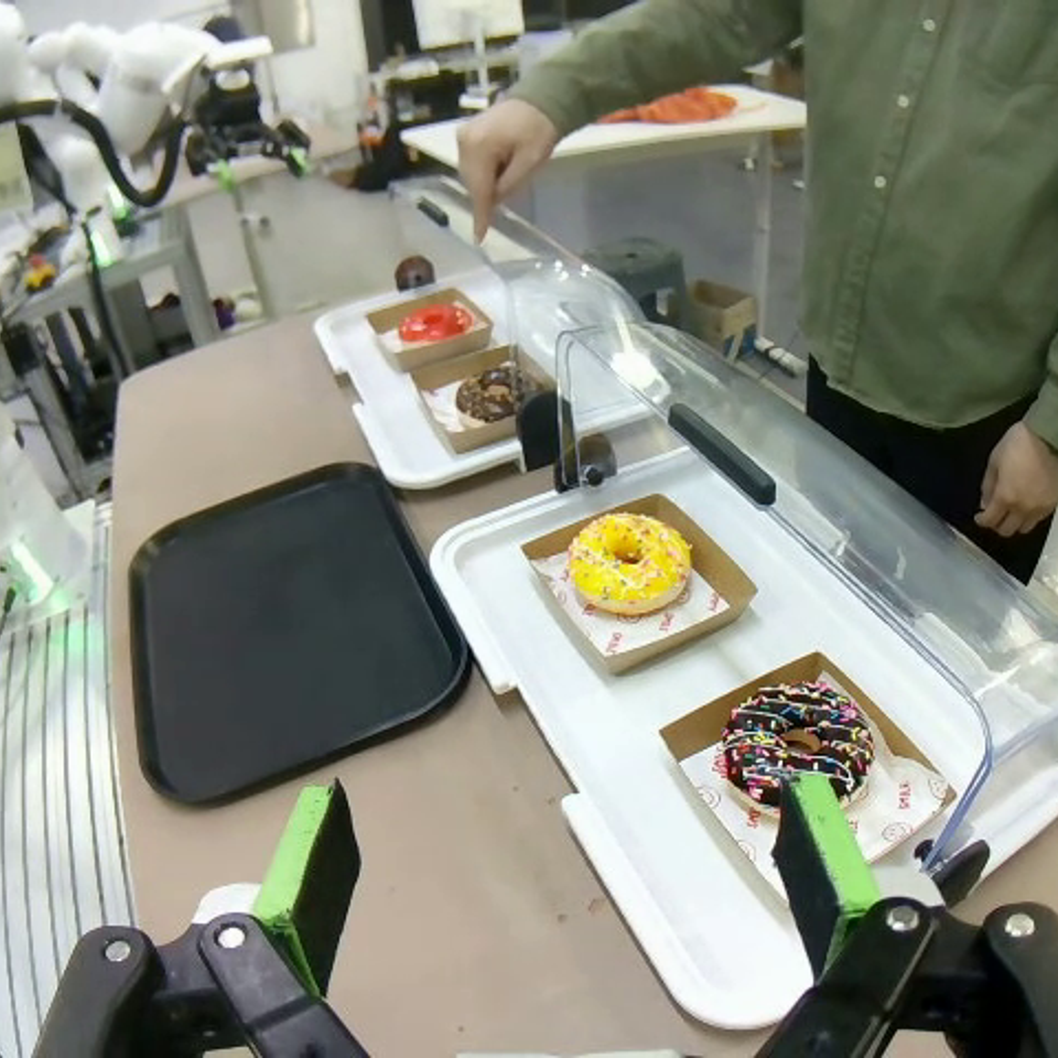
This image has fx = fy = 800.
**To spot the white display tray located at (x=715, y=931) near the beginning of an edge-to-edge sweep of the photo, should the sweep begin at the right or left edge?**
right

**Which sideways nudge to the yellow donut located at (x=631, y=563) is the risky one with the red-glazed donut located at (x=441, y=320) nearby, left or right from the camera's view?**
left

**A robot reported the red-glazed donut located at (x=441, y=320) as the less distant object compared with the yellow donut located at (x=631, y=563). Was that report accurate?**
no

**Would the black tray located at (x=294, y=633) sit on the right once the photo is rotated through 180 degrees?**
yes

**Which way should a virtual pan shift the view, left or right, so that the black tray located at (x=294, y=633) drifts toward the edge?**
right

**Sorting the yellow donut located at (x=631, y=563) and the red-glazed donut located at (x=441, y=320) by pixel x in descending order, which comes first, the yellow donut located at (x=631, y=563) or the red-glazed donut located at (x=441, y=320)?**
the yellow donut

